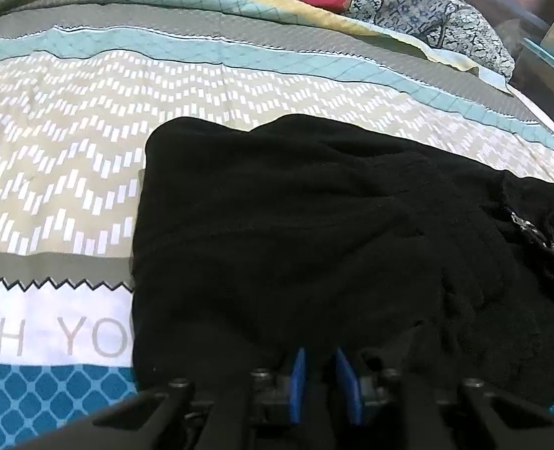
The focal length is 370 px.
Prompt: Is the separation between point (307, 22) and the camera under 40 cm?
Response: nope

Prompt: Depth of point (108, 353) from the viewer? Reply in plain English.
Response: The distance from the camera to point (108, 353) is 13.9 cm.

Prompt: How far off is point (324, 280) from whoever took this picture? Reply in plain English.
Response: Point (324, 280) lies at roughly 15.3 cm from the camera.

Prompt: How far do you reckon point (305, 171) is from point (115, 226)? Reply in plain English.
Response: Taking depth into account, point (305, 171) and point (115, 226) are 10.6 cm apart.

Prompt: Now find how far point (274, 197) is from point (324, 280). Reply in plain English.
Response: The segment joining point (324, 280) and point (274, 197) has a length of 4.7 cm.

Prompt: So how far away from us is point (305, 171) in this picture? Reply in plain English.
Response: From the look of it, point (305, 171) is 18.9 cm from the camera.

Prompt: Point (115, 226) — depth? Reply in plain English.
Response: Measured from the camera, point (115, 226) is 18.9 cm away.

